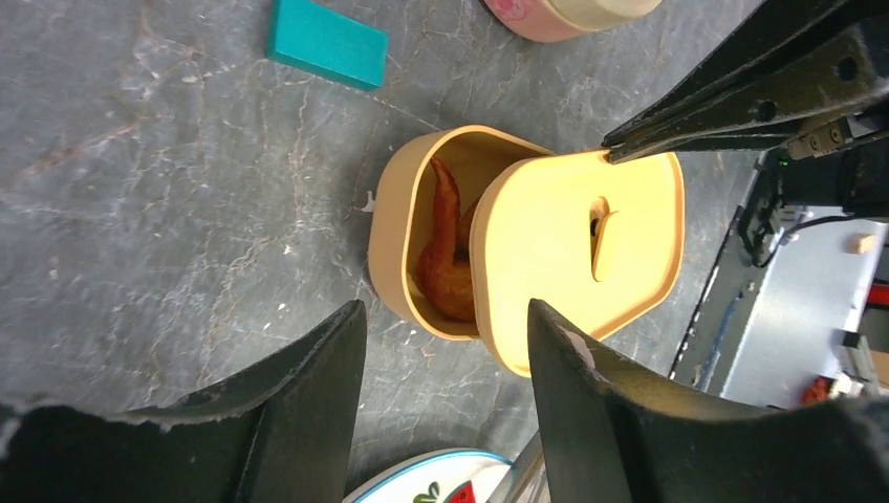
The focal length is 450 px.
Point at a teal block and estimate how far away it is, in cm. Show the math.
Pixel: (322, 42)
Edge pixels: (271, 23), (383, 62)
Size in pixels = √((383 − 271)² + (62 − 23)²) = 119 px
Actual size ≈ 5.0 cm
Distance from the camera = focal length × actual size ÷ size in pixels = 450 × 5.0 ÷ 119 = 18.9 cm
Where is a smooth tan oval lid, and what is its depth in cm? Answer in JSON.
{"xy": [563, 198], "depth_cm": 22.1}
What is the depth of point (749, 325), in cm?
53.4
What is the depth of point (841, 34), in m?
0.137
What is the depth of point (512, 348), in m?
0.203
